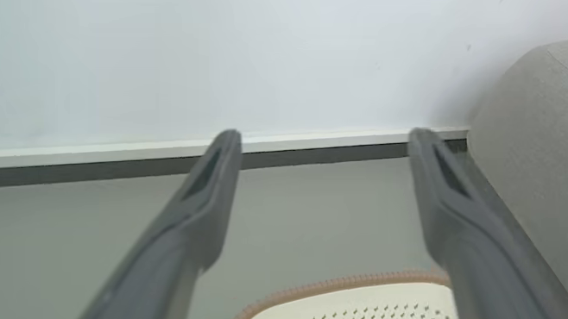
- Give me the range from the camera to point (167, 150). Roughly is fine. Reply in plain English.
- About 27 inches.
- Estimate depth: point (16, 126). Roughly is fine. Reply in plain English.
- Its depth is about 24 inches.
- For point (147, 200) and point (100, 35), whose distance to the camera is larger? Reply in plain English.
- Point (147, 200) sits farther back.
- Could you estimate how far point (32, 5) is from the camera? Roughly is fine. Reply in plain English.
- 20 inches from the camera.
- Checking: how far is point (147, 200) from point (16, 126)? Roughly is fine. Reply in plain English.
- Close to 8 inches.
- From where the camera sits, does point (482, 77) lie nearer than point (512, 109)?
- no
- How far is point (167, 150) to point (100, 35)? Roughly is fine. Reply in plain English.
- The distance is about 8 inches.
